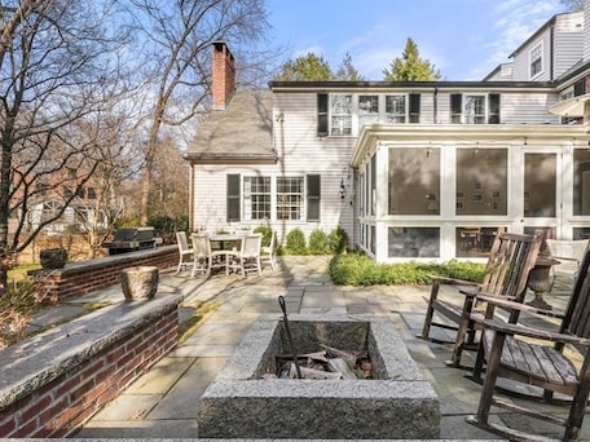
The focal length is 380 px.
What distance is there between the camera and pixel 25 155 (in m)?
7.80

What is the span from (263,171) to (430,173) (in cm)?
668

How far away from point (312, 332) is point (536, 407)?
1600mm

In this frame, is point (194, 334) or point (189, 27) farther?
point (189, 27)

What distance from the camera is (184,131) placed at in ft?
64.0

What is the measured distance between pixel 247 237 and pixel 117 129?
3.94m

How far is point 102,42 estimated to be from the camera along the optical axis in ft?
20.9

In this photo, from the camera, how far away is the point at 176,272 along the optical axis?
9.11 metres

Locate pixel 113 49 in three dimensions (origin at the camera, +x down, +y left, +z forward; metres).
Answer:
(-2.78, 2.91, 6.49)

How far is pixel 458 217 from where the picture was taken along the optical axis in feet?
24.6

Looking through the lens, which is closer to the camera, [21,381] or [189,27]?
[21,381]

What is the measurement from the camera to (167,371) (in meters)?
3.29

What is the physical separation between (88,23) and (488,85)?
38.0ft

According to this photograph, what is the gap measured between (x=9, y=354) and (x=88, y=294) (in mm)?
4706

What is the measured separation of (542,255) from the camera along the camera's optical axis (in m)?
4.70

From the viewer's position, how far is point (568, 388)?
1925mm

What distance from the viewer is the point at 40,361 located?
2225 millimetres

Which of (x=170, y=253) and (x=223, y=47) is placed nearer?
(x=170, y=253)

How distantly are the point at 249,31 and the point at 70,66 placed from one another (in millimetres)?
14100

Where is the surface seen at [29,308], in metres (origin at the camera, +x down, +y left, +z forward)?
(1.17, 3.54, 5.50)

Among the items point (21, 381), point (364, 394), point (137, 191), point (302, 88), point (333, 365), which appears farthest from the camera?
point (137, 191)

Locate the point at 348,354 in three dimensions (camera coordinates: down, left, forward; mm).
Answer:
(973, -399, 2750)

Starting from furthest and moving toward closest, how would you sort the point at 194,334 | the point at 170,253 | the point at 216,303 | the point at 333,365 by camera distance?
1. the point at 170,253
2. the point at 216,303
3. the point at 194,334
4. the point at 333,365
